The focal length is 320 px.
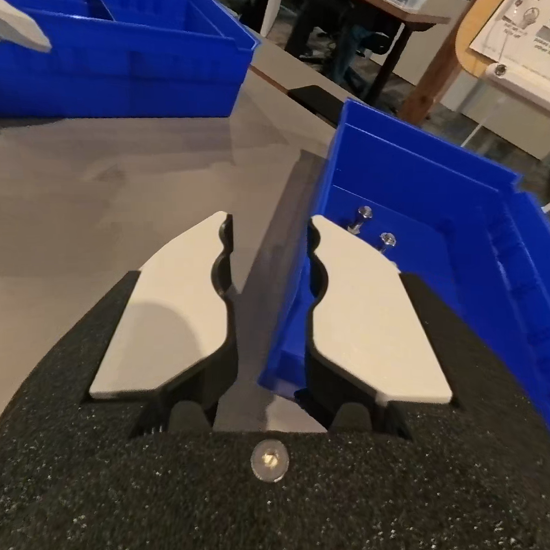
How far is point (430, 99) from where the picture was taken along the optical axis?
214.7 centimetres

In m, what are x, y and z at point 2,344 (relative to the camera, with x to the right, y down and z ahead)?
(-0.162, 0.039, 0.192)

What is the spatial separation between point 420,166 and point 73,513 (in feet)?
1.32

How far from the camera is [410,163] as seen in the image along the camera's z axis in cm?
35.7

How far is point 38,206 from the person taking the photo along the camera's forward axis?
0.816ft

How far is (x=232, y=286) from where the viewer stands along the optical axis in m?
0.27

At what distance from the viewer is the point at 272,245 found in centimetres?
30.7

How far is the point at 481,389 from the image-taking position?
0.216ft

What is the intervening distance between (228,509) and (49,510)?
0.081ft

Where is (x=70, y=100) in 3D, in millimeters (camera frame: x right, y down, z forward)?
(-208, -180, 299)

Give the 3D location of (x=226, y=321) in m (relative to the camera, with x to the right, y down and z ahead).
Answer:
(-0.012, 0.010, 0.078)

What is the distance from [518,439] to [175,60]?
0.39m

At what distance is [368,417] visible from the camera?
0.06m

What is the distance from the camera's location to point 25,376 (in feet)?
0.61

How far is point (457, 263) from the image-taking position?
374 mm
